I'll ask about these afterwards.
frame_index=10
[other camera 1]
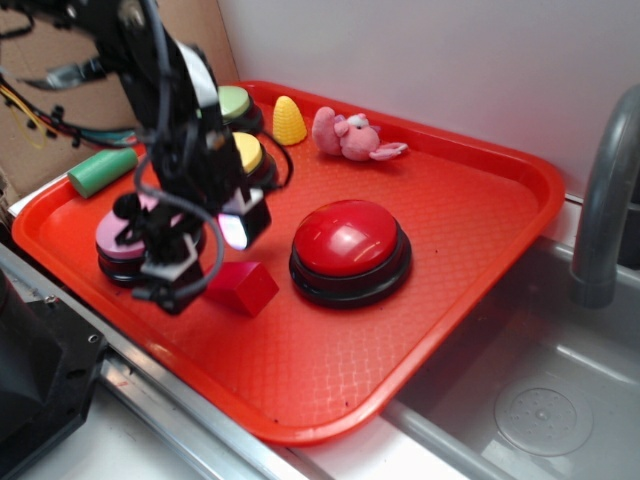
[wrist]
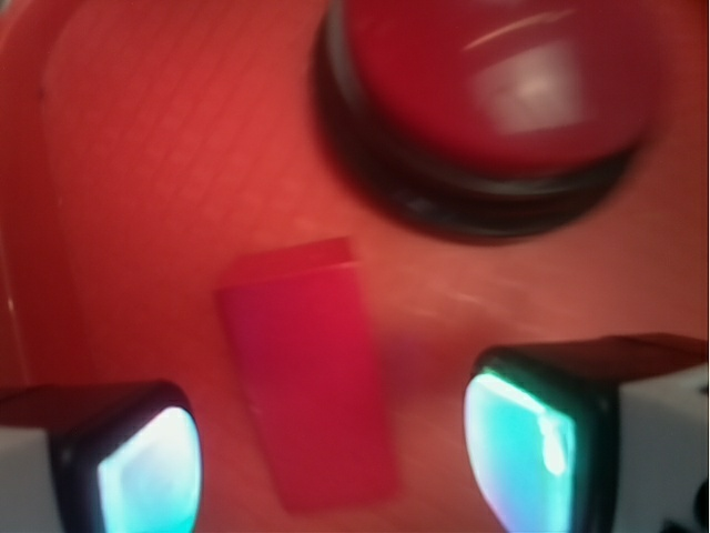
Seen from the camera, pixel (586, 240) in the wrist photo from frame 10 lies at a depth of one hundred six millimetres.
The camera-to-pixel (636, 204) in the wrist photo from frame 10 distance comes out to one hundred seven millimetres.
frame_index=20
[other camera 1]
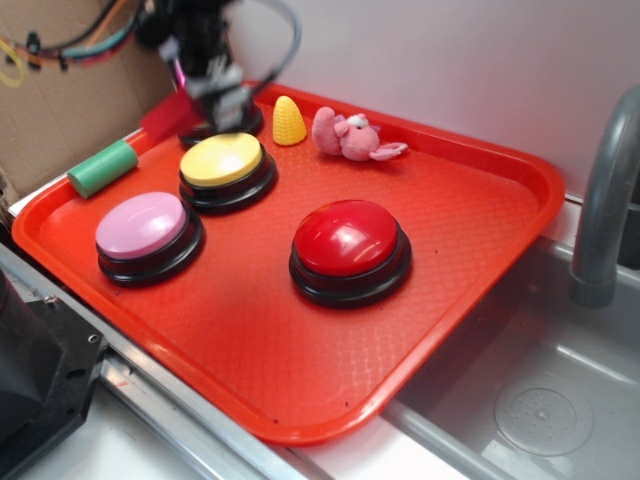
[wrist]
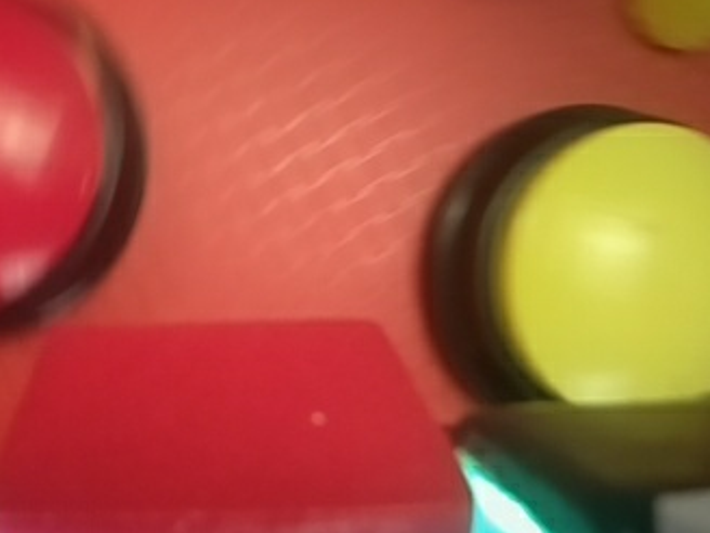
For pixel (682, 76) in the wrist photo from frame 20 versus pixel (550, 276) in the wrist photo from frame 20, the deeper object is pixel (682, 76) in the wrist photo from frame 20.
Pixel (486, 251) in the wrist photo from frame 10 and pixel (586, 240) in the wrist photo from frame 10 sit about thirty-one millimetres from each other.
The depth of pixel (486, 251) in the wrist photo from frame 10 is one hundred six millimetres.
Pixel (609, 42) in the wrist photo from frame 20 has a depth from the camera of two hundred eighteen millimetres.
